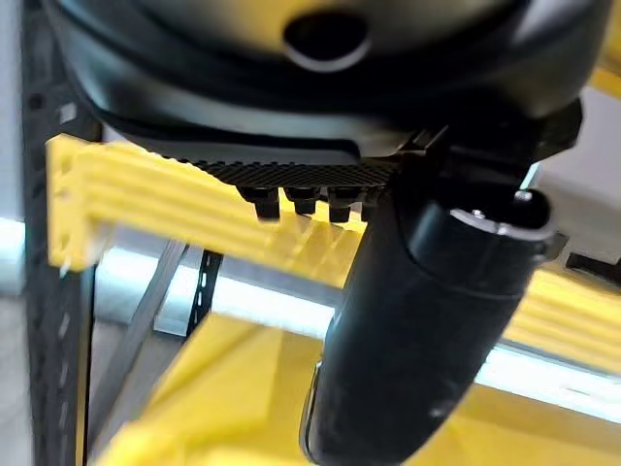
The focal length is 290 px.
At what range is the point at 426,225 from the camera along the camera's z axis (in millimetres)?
61

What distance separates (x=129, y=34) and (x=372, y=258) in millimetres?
61

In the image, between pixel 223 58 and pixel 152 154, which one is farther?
pixel 152 154

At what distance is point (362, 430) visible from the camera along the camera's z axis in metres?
0.085

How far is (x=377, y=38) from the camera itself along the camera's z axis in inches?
1.69

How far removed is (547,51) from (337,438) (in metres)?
0.103

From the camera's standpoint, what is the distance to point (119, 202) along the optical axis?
206 millimetres

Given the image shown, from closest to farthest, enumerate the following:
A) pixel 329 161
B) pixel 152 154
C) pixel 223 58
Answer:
pixel 223 58 < pixel 329 161 < pixel 152 154

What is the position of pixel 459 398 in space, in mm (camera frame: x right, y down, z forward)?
(36, 39, 75)

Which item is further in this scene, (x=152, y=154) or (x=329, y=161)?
(x=152, y=154)

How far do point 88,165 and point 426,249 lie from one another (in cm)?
23.2

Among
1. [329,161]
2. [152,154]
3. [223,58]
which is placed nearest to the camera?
[223,58]

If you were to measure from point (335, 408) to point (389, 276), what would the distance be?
0.045 metres

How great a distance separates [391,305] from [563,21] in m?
0.058

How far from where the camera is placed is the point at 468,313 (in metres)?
0.065

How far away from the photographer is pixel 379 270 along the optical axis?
0.070m

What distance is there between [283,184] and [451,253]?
0.055 meters

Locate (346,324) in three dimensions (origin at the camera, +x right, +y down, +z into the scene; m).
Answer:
(0.007, 0.021, 0.079)

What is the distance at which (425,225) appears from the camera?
0.061 meters

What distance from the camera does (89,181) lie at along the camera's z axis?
20.1 centimetres

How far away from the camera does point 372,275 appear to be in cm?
7.2

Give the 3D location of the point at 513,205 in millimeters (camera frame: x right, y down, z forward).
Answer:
(41, -9, 62)
